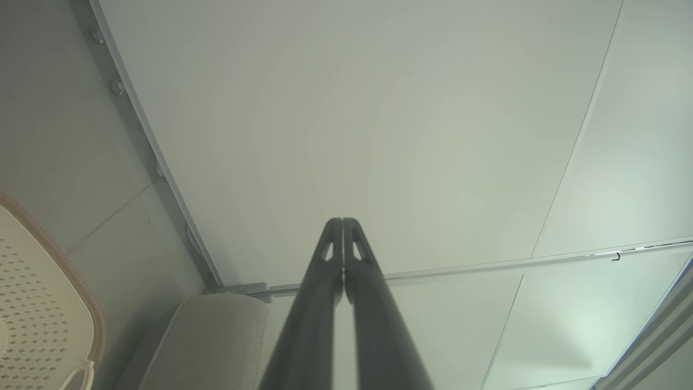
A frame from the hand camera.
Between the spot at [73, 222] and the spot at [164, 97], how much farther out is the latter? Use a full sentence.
The spot at [164, 97] is more remote from the camera than the spot at [73, 222] by 11.5 centimetres.
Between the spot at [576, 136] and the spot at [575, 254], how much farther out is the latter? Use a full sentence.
The spot at [575, 254] is more remote from the camera than the spot at [576, 136] by 27.3 centimetres.
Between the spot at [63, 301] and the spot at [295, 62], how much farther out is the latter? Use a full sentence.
The spot at [295, 62] is more remote from the camera than the spot at [63, 301] by 24.2 centimetres.
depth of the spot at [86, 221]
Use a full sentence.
Relative to the camera, the spot at [86, 221] sits at a depth of 53.7 centimetres.
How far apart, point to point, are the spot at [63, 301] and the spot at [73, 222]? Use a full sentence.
The estimated distance from the spot at [73, 222] to the spot at [63, 301] is 22.9 centimetres.
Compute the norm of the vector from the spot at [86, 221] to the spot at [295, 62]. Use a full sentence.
The segment joining the spot at [86, 221] and the spot at [295, 62] has a length of 57.1 centimetres.
